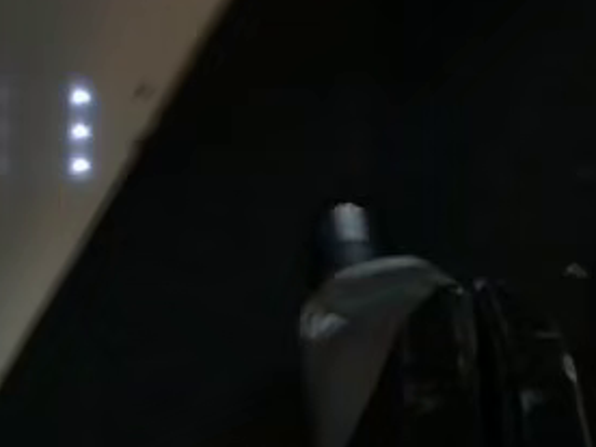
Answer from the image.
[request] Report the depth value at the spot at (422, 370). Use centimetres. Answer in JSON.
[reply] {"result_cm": 8.3}
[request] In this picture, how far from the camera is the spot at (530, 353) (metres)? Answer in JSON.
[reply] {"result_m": 0.084}
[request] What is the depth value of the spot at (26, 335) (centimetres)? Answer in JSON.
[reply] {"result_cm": 63.9}
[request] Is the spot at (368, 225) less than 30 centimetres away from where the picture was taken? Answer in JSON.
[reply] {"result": false}
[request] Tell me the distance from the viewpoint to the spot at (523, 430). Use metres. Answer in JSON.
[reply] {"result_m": 0.075}
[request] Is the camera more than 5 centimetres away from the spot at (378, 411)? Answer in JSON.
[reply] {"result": true}
